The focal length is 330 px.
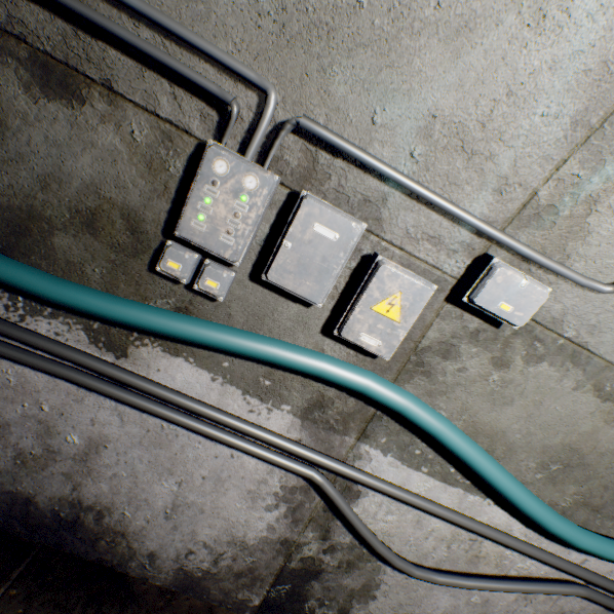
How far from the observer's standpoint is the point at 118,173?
1380 mm

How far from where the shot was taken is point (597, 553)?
1.76m

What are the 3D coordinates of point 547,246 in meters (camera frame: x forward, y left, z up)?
(1.42, -1.03, 0.26)

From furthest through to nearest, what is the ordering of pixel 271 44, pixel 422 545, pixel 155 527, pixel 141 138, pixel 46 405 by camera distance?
pixel 422 545 > pixel 155 527 > pixel 46 405 > pixel 141 138 > pixel 271 44

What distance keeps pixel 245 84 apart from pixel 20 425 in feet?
6.22

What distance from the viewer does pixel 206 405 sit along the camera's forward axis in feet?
5.16

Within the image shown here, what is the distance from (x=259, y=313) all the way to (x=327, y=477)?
94 centimetres

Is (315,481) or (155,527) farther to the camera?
(155,527)

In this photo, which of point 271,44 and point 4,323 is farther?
point 4,323

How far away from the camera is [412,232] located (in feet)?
4.75

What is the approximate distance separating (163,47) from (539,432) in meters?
2.47

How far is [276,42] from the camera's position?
3.87 ft

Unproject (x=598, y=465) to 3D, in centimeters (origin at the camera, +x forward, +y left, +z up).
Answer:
(182, -161, -88)

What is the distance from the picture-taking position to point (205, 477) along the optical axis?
174 centimetres

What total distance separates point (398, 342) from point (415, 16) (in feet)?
3.81

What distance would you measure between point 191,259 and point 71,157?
0.63m

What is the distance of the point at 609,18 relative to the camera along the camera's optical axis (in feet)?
3.29

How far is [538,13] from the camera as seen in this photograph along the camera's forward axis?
1.03 metres

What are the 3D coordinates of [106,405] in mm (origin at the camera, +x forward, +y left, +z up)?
(1631, 1009, -493)

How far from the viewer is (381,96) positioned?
4.01 feet

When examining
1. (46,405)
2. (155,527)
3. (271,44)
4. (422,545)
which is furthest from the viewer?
(422,545)

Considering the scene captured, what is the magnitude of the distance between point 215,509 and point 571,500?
2009 millimetres

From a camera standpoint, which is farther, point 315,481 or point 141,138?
point 315,481
